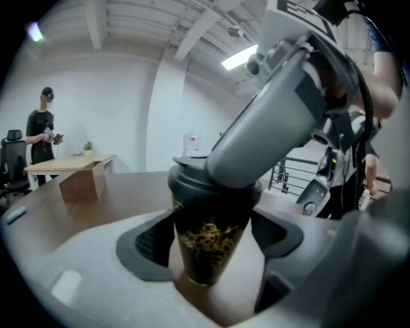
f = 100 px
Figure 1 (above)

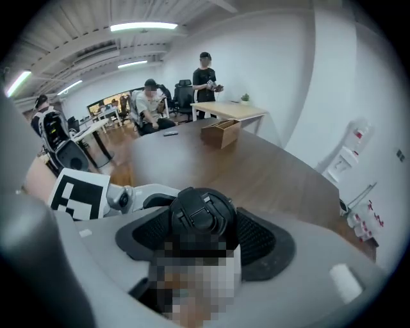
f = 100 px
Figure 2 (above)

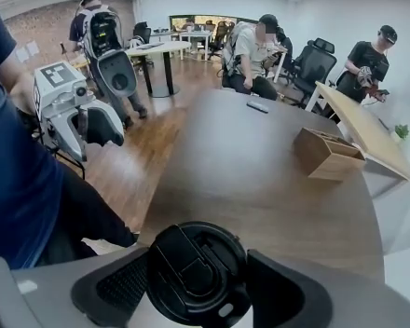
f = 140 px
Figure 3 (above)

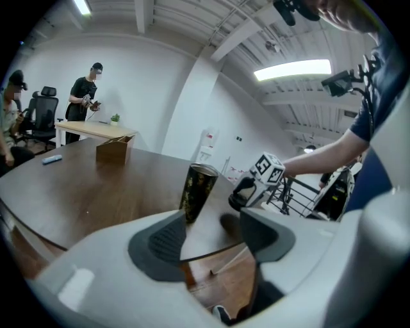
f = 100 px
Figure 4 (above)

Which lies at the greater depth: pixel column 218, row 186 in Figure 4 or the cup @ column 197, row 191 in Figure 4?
pixel column 218, row 186 in Figure 4
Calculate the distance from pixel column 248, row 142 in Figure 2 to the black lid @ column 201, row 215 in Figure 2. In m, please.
0.61
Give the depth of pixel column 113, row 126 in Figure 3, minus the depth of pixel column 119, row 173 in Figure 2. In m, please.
-1.12
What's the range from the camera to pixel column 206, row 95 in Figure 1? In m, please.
2.00
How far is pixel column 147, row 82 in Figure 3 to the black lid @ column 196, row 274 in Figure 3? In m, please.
2.58
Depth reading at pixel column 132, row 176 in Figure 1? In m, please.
0.51
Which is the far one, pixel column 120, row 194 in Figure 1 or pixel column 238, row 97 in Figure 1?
pixel column 238, row 97 in Figure 1
